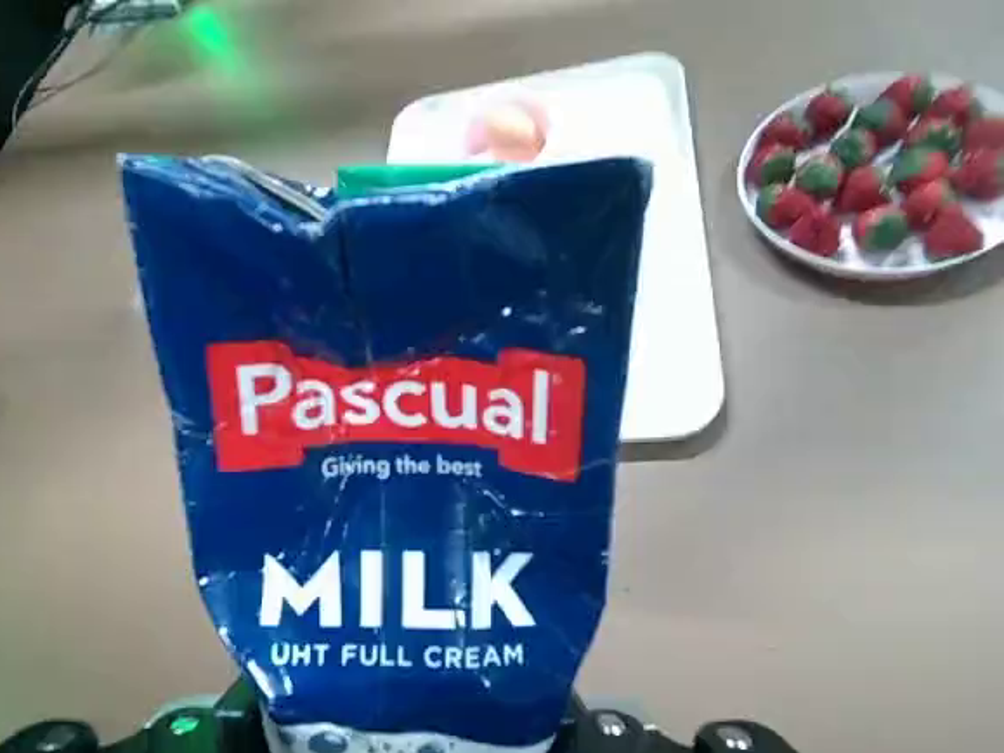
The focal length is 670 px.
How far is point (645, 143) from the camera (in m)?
0.545
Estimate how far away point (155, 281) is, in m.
0.076
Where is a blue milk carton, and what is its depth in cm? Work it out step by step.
Pixel: (408, 450)
Endpoints: (184, 494), (612, 497)
Size in the image = sqrt((612 - 184)^2 + (497 - 494)^2) = 428 px
Actual size: about 5.4 cm
Distance from the camera = focal length * actual size / size in the image = 670 * 5.4 / 428 = 8.5 cm
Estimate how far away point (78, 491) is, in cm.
55.7
